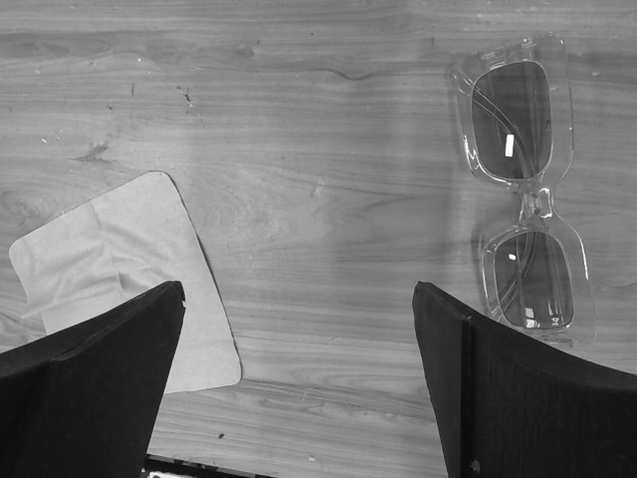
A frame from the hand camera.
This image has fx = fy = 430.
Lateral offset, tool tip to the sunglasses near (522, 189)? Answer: It's 0.112 metres to the right.
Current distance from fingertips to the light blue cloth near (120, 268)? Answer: 0.166 metres in a straight line.
